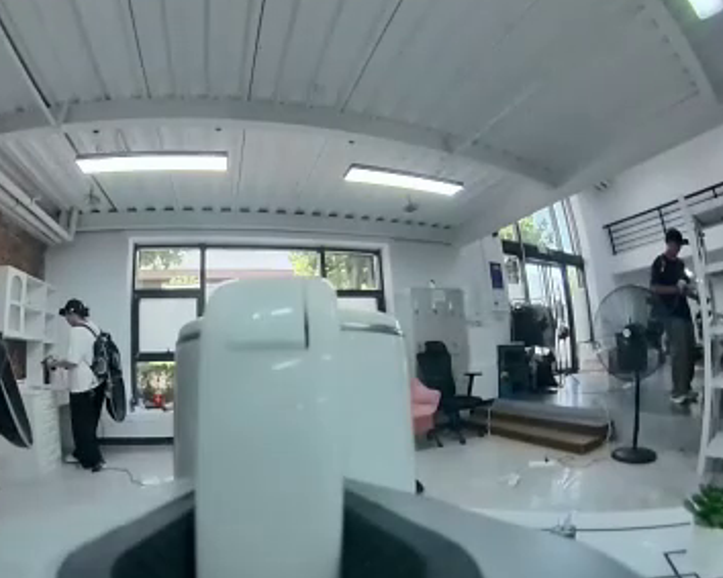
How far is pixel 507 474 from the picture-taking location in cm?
215.6

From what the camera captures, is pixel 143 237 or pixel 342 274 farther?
pixel 342 274

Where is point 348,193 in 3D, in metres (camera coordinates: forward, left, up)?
(3.604, 0.130, 1.119)

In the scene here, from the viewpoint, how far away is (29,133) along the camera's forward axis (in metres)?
1.315

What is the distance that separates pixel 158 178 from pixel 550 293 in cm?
597.8

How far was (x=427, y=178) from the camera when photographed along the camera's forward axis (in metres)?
2.766

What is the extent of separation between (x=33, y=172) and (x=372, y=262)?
4341 millimetres

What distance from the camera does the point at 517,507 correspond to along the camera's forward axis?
63.93 inches

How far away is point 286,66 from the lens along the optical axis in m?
1.812

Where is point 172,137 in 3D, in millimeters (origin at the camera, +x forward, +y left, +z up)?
(2171, 1496, 1329)

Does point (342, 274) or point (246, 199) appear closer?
point (246, 199)

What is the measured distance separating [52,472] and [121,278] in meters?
2.351

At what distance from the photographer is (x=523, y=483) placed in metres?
1.968

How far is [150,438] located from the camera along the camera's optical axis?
2670 mm

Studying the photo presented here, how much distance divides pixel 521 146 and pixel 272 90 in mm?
2358

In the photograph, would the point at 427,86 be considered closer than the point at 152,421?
Yes

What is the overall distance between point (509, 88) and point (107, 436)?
16.633 feet

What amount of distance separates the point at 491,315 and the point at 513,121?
3013mm

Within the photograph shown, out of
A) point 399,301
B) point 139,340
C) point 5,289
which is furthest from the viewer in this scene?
point 399,301

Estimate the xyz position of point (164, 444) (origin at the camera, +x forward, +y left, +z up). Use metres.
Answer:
(2.741, 2.177, -1.761)

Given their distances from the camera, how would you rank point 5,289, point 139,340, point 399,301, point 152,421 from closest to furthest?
point 5,289
point 152,421
point 139,340
point 399,301

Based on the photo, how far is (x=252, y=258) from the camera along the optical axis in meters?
4.015

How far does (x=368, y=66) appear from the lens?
1927mm
